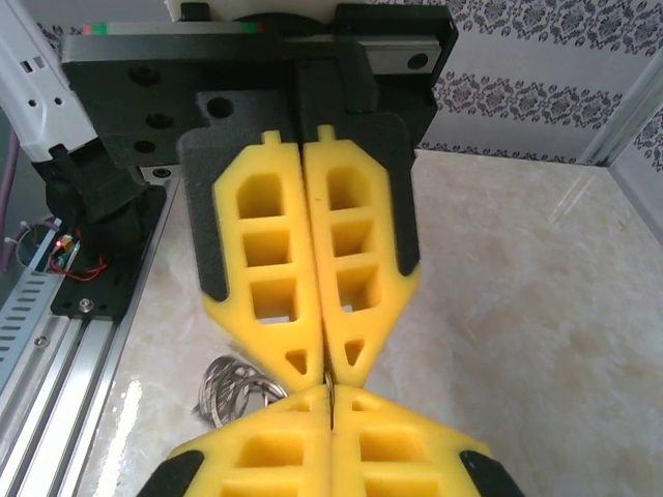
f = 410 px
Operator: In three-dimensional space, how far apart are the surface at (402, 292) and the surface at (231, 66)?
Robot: 3 in
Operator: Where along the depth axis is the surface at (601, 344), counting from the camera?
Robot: 19 in or so.
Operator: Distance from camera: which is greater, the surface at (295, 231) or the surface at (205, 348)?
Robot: The farther one is the surface at (205, 348).
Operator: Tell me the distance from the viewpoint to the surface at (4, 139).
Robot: Maybe 21 in.
